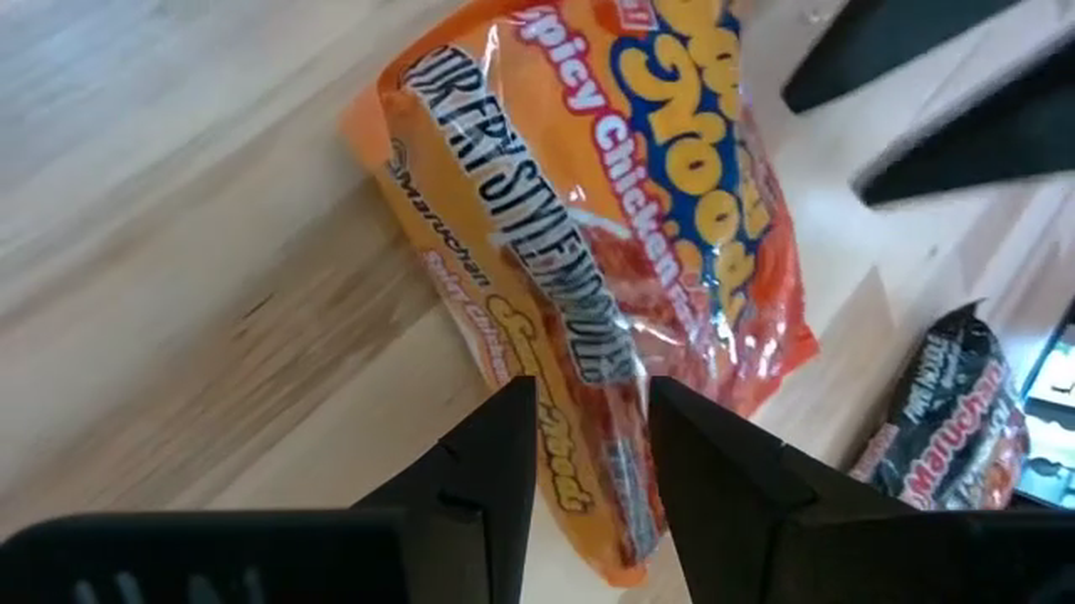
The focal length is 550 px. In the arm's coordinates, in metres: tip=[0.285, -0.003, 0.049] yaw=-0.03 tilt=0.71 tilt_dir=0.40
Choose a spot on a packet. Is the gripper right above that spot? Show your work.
Packet: at (587, 218)
Going straight down, the gripper lands at: (585, 400)
Offset right in the picture ≈ -0.005 m
Offset up in the picture ≈ 0.037 m
Picture right, in the arm's axes = (cos(yaw), sin(yaw)) = (cos(-0.03), sin(-0.03)) = (1.000, -0.030)
Picture up, in the arm's axes = (-sin(yaw), cos(yaw)) = (0.030, 1.000)
Move = offset right × picture right + offset up × picture up = -0.005 × (1.000, -0.030) + 0.037 × (0.030, 1.000) = (-0.004, 0.037) m
Target = tip + move = (0.285, -0.003) + (-0.004, 0.037) = (0.281, 0.034) m
Distance to move = √((-0.004)² + 0.037²) = 0.037 m
Lined up (within 0.02 m)? 0.037 ≥ 0.02, so no
